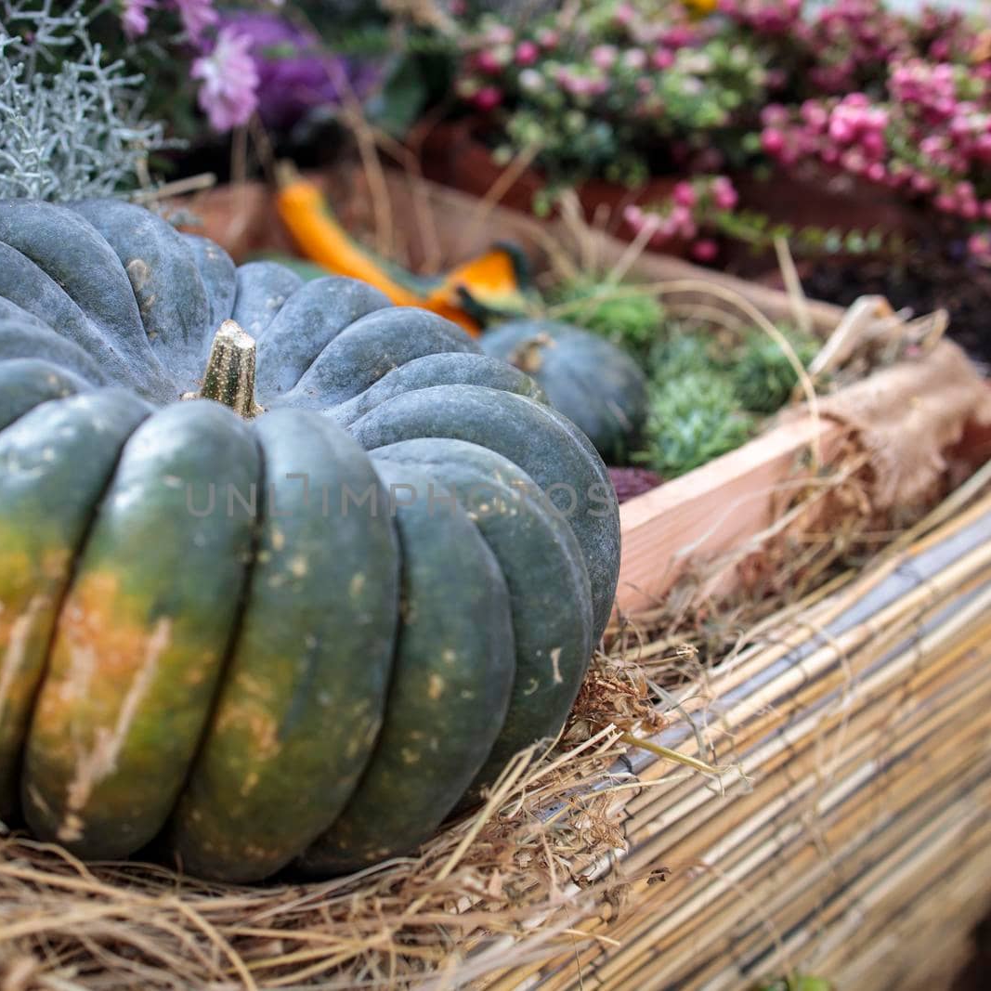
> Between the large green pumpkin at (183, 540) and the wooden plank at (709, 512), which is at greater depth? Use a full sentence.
From the camera's viewpoint, the farther of the large green pumpkin at (183, 540) and the wooden plank at (709, 512) is the wooden plank.
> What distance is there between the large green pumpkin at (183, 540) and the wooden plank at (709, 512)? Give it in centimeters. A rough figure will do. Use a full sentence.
In the real scene, the large green pumpkin at (183, 540) and the wooden plank at (709, 512) are separated by 33 cm, point to point.
